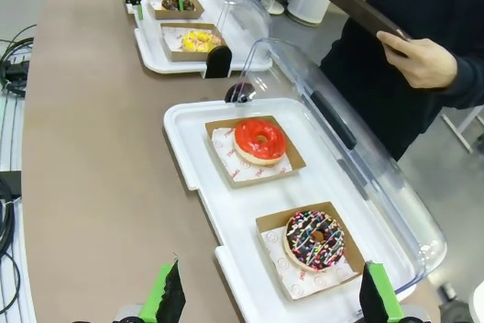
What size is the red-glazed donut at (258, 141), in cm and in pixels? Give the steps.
Real size ~ 8.9 cm
Opposite edges: (235, 142), (285, 142)
Apparent size = 285 - 235 = 50 px
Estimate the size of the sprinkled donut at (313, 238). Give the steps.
Real size ~ 9.0 cm
Opposite edges: (313, 211), (313, 271)
Apparent size = 271 - 211 = 60 px
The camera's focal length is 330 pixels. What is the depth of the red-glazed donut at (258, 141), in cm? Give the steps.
Distance = focal length * real size / apparent size = 330 * 8.9 / 50 = 58.7 cm
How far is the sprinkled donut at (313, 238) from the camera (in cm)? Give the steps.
Distance = focal length * real size / apparent size = 330 * 9.0 / 60 = 49.5 cm
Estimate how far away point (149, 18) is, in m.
0.77
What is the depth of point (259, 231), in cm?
47.0
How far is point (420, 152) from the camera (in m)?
2.48
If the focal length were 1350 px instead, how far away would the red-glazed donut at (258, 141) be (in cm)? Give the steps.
Distance = focal length * real size / apparent size = 1350 * 8.9 / 50 = 240.3 cm
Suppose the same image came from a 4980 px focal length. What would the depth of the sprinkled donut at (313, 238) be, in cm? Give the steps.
Distance = focal length * real size / apparent size = 4980 * 9.0 / 60 = 747.0 cm
